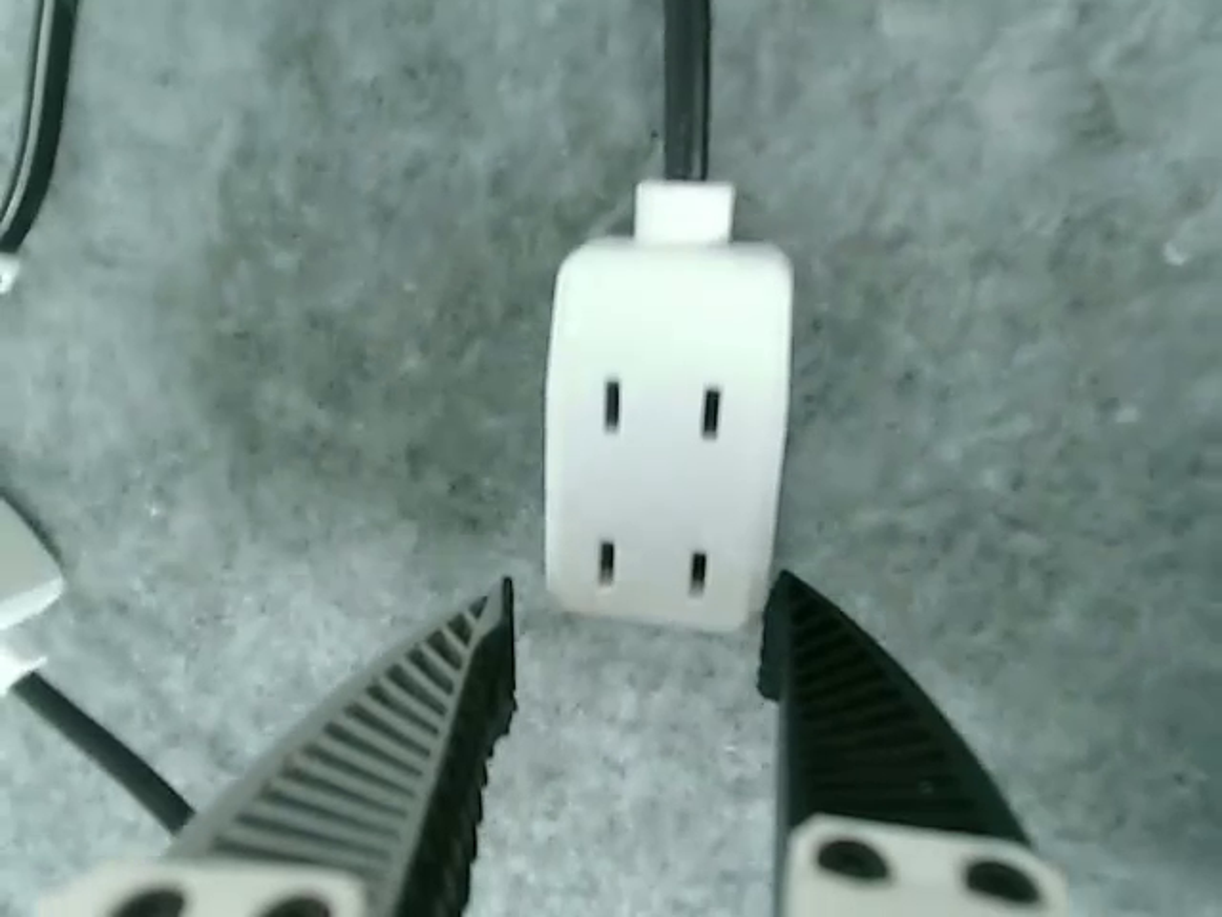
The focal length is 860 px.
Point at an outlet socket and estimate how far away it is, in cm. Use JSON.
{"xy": [669, 430], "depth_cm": 11.3}
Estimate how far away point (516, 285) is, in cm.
12.7
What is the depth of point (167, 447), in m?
0.144
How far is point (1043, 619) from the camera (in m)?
0.129
